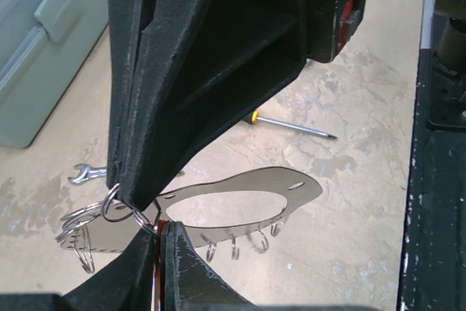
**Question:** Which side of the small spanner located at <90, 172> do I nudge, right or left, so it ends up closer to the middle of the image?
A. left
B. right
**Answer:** A

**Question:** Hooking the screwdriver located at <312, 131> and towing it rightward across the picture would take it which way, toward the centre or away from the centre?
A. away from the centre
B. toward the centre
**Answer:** A

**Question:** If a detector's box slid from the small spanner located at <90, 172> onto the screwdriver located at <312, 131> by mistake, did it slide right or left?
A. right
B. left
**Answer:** A

